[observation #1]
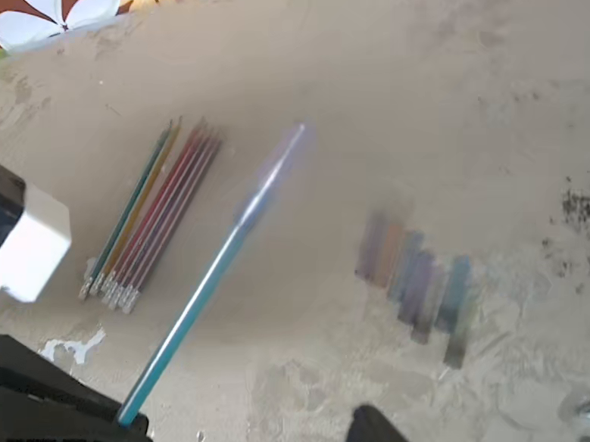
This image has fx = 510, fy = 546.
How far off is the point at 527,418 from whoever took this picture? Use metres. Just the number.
0.35
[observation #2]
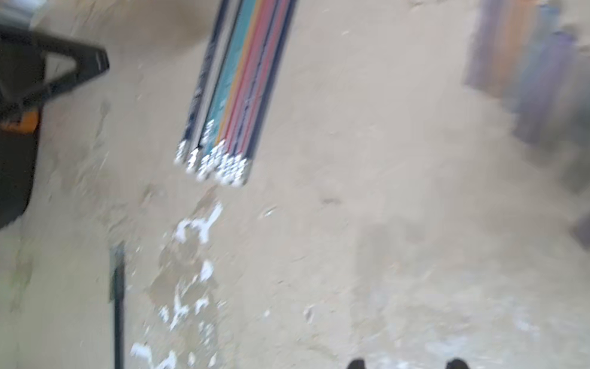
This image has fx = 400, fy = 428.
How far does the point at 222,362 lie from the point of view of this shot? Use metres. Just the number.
0.31
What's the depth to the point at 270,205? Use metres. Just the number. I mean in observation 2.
0.29
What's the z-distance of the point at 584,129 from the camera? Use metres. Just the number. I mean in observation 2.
0.14
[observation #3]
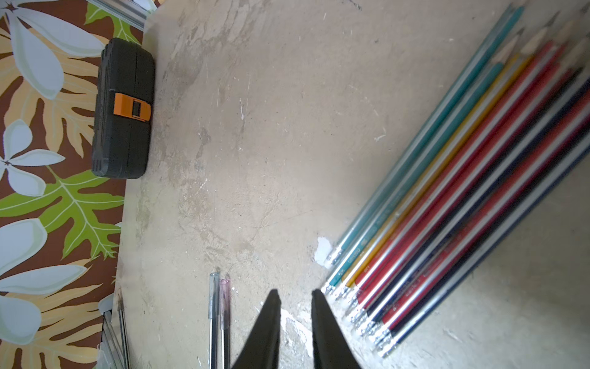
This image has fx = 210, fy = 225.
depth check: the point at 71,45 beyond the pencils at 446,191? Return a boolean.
True
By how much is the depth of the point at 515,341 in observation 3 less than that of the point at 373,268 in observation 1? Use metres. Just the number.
0.30
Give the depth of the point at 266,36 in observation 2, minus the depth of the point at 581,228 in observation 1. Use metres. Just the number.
-0.07
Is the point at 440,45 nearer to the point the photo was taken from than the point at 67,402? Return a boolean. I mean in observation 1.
False
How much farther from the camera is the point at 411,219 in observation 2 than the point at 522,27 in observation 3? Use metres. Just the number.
0.10
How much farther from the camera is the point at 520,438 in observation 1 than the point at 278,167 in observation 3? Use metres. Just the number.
0.15
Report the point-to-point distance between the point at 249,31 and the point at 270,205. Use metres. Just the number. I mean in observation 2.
0.13
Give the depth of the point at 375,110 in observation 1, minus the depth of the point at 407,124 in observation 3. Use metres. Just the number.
0.33
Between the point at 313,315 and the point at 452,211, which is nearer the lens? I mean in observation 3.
point at 313,315
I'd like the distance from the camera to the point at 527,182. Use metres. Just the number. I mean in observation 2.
0.16
